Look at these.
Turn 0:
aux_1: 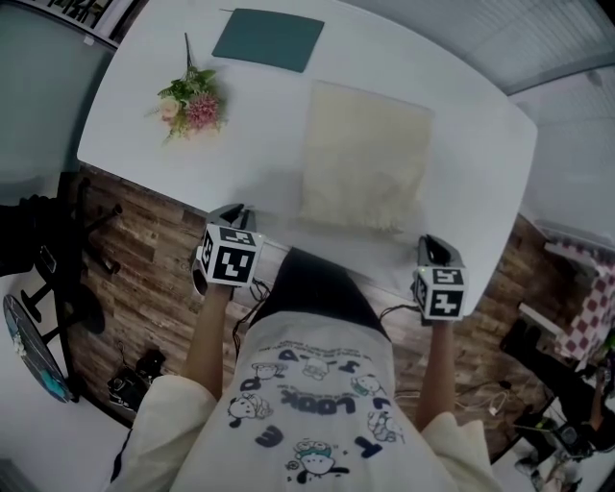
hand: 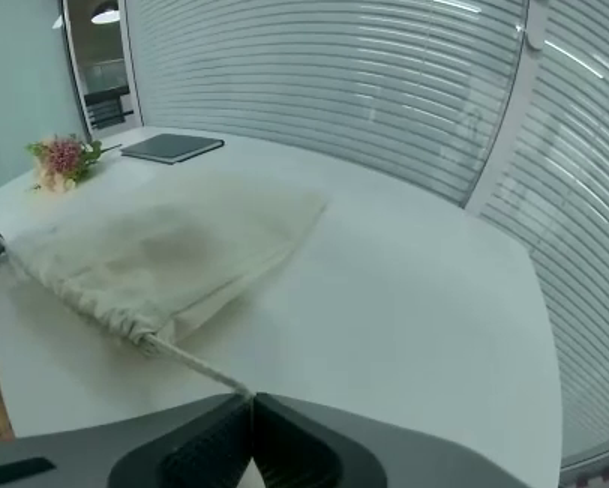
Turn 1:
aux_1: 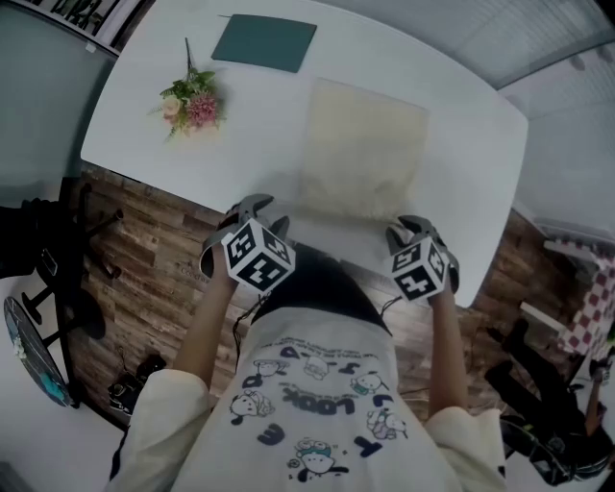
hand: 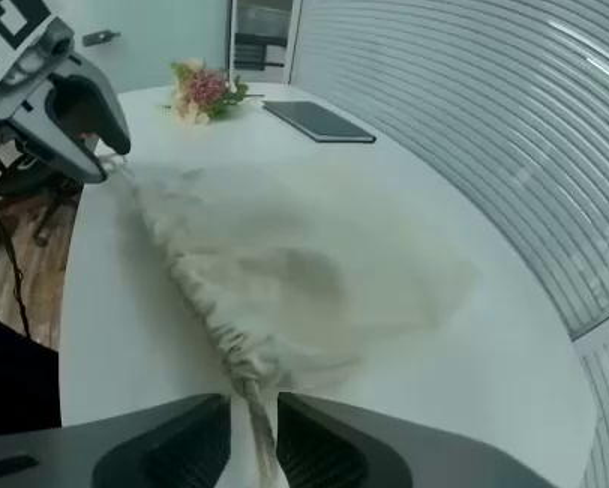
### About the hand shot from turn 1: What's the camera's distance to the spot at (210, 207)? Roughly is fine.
Around 21 cm.

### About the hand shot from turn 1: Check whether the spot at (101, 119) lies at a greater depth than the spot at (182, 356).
Yes

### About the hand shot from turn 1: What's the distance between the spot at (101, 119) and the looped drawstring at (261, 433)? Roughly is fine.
roughly 30 cm

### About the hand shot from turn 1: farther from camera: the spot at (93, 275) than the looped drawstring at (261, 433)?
Yes

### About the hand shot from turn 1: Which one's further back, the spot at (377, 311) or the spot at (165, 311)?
The spot at (377, 311), by depth.

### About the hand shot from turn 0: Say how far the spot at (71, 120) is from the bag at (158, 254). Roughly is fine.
Looks like 183 cm.

